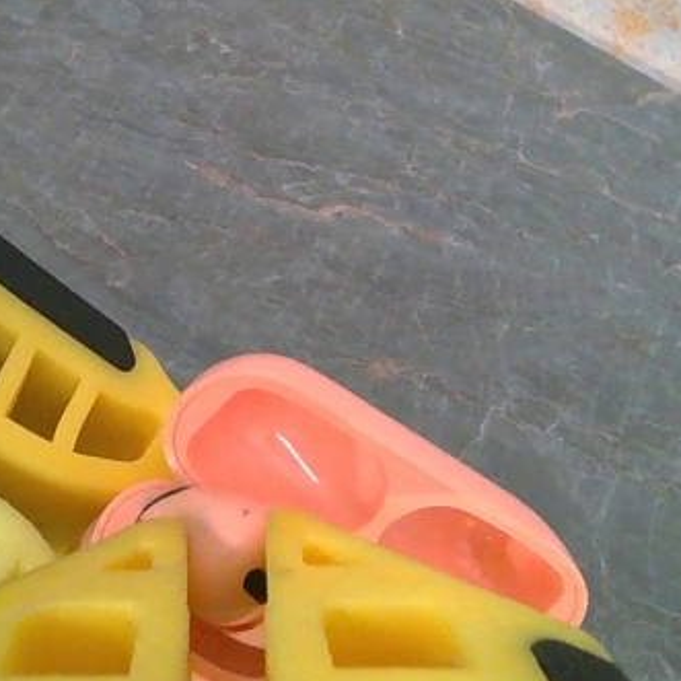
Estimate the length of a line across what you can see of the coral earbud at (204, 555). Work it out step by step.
Physical size ≈ 1.5 cm
Edge pixels: (202, 619), (206, 492)
Apparent size = sqrt((206 - 202)^2 + (619 - 492)^2) = 127 px
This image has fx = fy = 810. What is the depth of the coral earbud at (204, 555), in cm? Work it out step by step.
Distance = focal length * physical size / apparent size = 810 * 1.5 / 127 = 9.6 cm
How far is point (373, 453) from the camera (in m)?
0.099
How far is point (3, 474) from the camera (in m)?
0.104
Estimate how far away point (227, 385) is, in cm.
9.9
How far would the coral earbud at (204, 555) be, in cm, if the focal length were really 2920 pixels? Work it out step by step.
Distance = focal length * physical size / apparent size = 2920 * 1.5 / 127 = 34.5 cm
